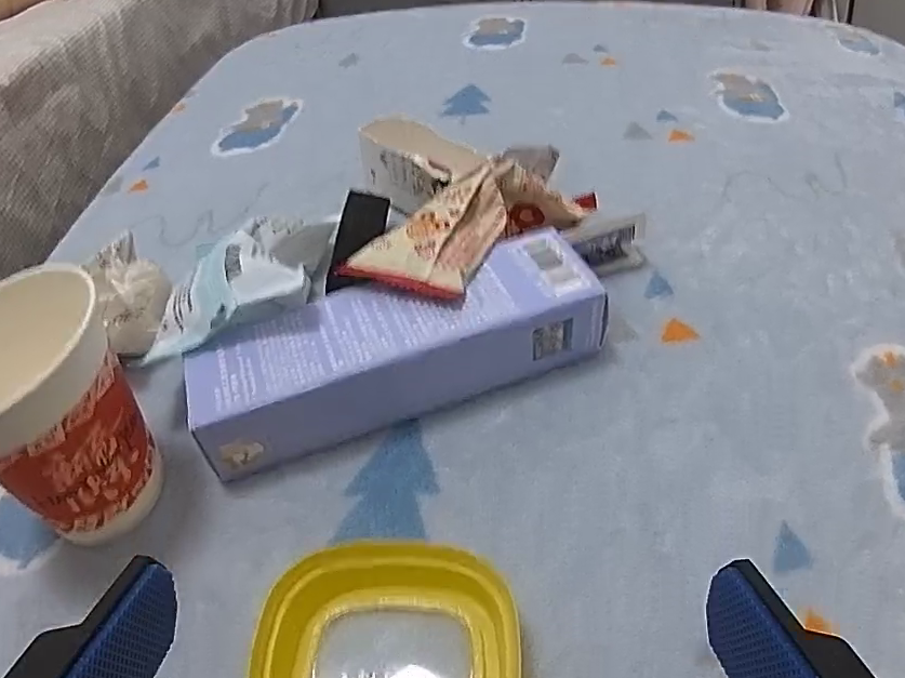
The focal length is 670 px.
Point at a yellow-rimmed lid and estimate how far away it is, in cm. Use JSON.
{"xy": [386, 666], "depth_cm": 17.5}
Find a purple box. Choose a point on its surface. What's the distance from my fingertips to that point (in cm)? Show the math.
Where the fingertips would meet: pixel (449, 561), depth ≈ 12.9 cm
Purple box: pixel (400, 347), depth ≈ 21.7 cm
Ahead = object depth - fingertip depth = 21.7 - 12.9 = 8.8 cm
Right of the fingertips ≈ -1.5 cm
Down from the fingertips ≈ -4.6 cm
Distance = √(ahead² + right² + down²) = √(8.8² + (-1.5)² + (-4.6)²) = 10.0 cm
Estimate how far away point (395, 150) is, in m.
0.30
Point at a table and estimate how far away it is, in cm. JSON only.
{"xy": [876, 261], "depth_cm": 27.1}
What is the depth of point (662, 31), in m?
0.49
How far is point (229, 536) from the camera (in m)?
0.21
